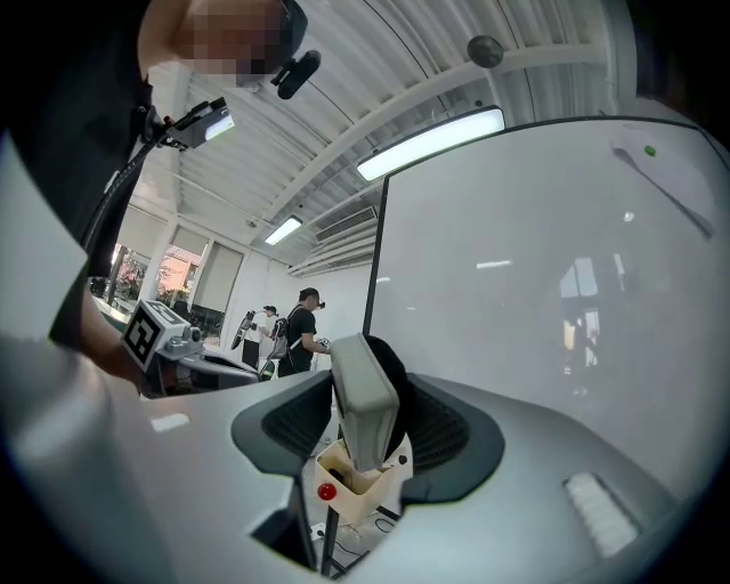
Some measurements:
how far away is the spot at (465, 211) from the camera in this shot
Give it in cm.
31.2 cm
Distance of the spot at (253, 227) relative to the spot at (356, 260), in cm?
187.2 cm
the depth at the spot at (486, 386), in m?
0.211 m
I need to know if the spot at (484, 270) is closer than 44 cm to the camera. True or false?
True
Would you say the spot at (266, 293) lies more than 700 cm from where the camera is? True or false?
False
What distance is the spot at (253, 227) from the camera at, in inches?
94.0 in
